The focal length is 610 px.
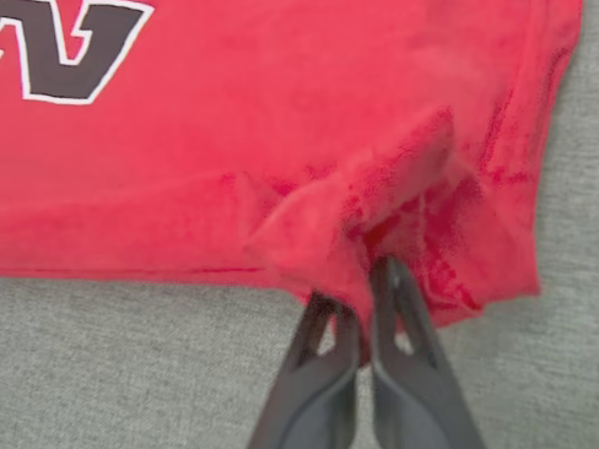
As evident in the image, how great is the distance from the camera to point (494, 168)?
0.527 feet

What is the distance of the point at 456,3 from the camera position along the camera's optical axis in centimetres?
18.3

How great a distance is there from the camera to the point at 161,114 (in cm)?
20.0

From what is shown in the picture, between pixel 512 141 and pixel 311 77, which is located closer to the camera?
pixel 512 141

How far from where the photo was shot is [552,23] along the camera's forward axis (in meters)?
0.17

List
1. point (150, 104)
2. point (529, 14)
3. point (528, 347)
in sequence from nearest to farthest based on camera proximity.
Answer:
point (528, 347) → point (529, 14) → point (150, 104)

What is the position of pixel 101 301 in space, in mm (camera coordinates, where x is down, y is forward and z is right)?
(24, 192, -61)

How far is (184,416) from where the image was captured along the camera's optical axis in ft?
0.57

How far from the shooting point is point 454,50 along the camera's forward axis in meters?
0.17

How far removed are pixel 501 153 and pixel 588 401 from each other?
0.226 feet

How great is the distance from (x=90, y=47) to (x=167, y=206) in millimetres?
83

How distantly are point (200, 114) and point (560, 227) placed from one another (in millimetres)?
114

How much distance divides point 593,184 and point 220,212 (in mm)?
102

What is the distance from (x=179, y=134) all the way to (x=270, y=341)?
72 mm

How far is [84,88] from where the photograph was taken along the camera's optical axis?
21.4 centimetres

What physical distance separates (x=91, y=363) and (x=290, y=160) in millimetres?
87

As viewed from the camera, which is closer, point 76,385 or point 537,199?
point 537,199

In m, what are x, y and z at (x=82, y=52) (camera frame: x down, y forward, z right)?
(-0.061, 0.221, -0.076)

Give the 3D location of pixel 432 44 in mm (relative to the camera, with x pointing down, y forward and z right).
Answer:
(-54, 177, 40)

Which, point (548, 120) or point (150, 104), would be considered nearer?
point (548, 120)

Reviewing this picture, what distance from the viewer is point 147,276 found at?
0.610 feet

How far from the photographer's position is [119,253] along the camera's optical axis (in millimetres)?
182

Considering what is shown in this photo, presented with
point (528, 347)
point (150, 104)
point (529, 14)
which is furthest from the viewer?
point (150, 104)
